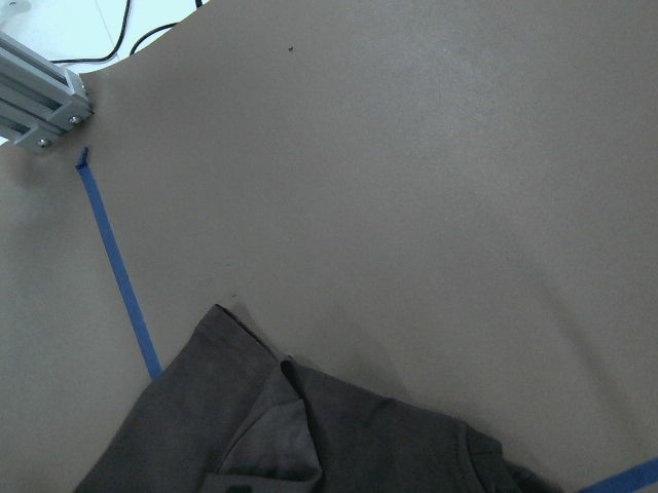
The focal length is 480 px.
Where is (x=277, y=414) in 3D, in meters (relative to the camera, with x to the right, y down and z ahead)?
(-0.033, 0.104, 0.291)

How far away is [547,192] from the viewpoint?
0.882ft

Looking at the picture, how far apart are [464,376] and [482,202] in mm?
100

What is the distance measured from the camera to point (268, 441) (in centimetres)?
28.9

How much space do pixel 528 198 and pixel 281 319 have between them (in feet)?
0.544

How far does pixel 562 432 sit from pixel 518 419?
0.022 m

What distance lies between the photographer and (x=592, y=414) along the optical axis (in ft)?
0.798

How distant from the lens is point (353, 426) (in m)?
0.276

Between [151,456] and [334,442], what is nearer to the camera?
[334,442]

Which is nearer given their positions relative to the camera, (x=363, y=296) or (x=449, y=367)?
(x=449, y=367)

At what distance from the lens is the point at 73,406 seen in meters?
0.339

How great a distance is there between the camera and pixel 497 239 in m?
0.272

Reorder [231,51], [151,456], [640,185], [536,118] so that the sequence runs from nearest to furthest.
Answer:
[640,185]
[536,118]
[151,456]
[231,51]

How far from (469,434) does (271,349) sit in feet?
0.415

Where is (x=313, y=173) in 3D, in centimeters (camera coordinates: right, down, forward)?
(-1.1, -4.8, 31.5)

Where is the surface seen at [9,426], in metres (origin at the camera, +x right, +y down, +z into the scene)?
(-0.239, 0.136, 0.353)

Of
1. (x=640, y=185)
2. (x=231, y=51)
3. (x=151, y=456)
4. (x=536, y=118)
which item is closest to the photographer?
(x=640, y=185)

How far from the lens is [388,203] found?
296 millimetres

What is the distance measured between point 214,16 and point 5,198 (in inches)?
9.01

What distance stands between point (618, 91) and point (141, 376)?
346mm

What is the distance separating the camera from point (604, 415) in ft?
0.793

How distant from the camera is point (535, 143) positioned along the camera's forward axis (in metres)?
0.275
